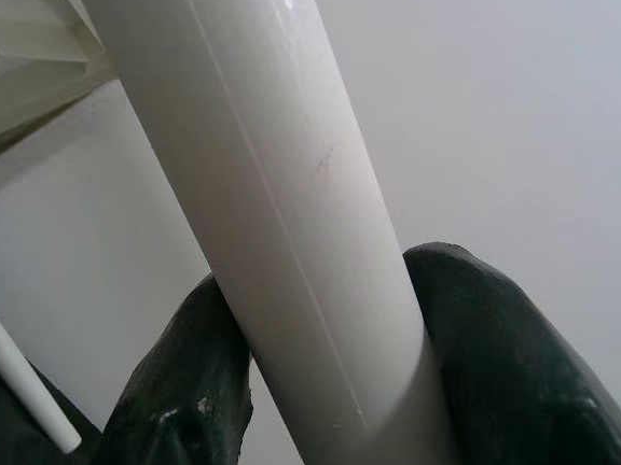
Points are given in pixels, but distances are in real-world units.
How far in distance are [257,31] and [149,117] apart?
2.0cm

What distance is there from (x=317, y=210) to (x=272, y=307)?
1.6 cm

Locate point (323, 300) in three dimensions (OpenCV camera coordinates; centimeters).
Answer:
(0.2, 1.0, 6.4)

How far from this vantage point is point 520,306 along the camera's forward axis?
0.07 meters

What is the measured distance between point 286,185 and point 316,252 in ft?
0.03

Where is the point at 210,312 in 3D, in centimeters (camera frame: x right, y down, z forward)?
(-1.6, 1.3, 7.0)

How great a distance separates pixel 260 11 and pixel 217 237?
0.03 meters

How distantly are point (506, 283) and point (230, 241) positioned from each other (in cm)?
4.4

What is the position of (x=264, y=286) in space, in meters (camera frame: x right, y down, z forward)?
(-0.007, 0.008, 0.065)

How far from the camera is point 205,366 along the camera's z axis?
6.2cm

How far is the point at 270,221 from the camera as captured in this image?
0.202 feet

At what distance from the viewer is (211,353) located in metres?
0.06

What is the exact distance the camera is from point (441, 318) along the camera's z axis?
0.07m

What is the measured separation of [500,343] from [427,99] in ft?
1.38

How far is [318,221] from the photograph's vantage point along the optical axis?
6.2 cm

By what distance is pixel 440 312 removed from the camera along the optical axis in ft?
0.23

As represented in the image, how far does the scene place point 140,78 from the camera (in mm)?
60

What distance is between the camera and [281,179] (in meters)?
0.06
